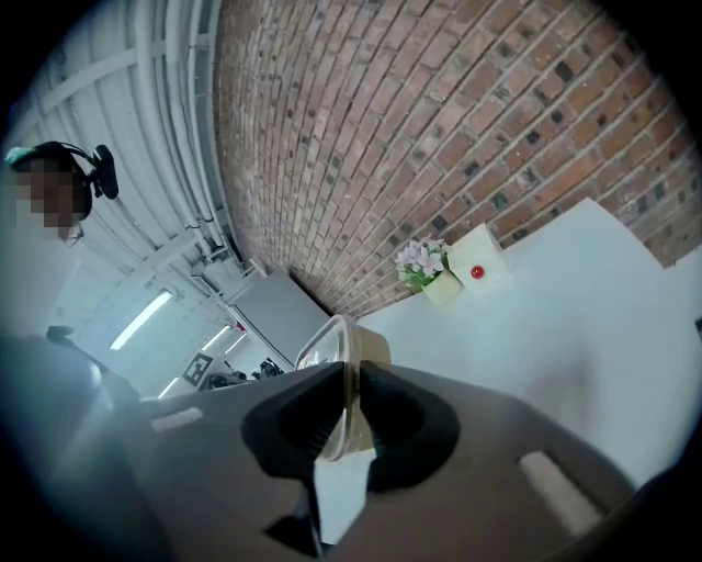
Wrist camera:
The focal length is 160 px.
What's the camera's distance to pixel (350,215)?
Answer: about 663 mm
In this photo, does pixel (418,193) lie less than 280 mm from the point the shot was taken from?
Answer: no
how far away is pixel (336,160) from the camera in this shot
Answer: about 525 mm
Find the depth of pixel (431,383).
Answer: about 74 mm
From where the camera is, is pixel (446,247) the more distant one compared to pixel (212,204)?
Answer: no
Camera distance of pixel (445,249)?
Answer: about 412 mm
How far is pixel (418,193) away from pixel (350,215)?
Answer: about 300 mm
